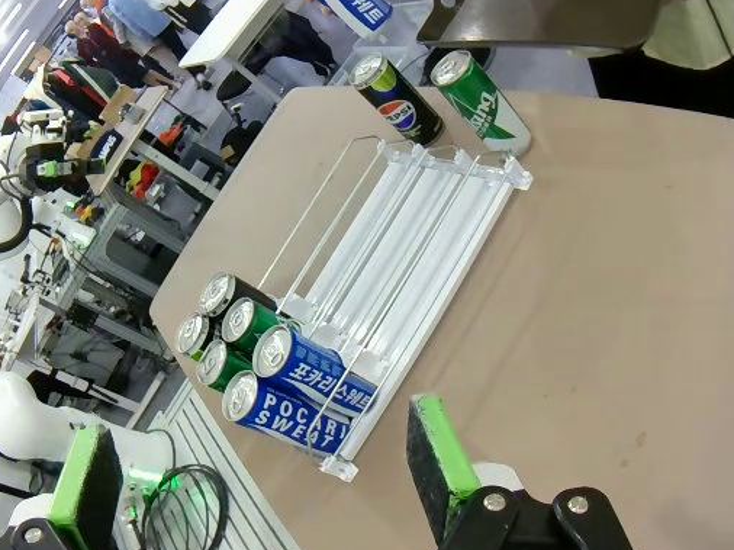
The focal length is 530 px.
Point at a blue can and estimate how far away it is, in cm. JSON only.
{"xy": [251, 404], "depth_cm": 46.6}
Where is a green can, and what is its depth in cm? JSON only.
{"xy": [459, 77], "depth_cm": 49.3}
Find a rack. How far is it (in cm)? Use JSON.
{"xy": [383, 275], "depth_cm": 62.2}
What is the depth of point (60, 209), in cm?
270.4
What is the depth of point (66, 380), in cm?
305.1
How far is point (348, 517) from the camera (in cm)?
50.0
